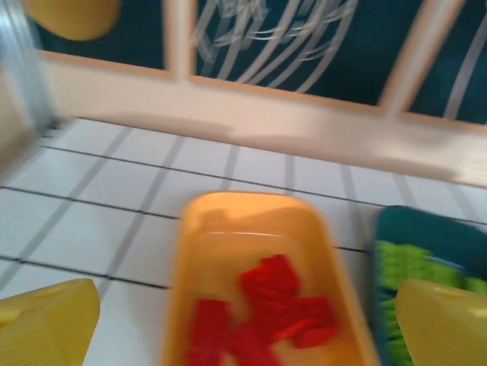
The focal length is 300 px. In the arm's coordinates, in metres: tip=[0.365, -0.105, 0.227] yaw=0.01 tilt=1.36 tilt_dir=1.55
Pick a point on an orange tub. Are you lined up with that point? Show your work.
Orange tub: pixel (230, 230)
Where the gripper would land, going straight down: below the image
Gap right in the image ≈ 0.014 m
Gap up in the image ≈ 0.210 m
Image right, in the arm's axes = (cos(yaw), sin(yaw)) = (cos(0.01), sin(0.01)) = (1.000, 0.010)
Image up, in the arm's axes = (-sin(yaw), cos(yaw)) = (-0.010, 1.000)
Move = gap right * image right + gap up * image up = 0.014 * (1.000, 0.010) + 0.210 * (-0.010, 1.000) = (0.012, 0.210) m
Target = tip + move = (0.365, -0.105) + (0.012, 0.210) = (0.377, 0.105) m
Distance to move = sqrt(0.012^2 + 0.210^2) = 0.210 m
Lined up (within 0.02 m)? 0.210 >= 0.02, so no
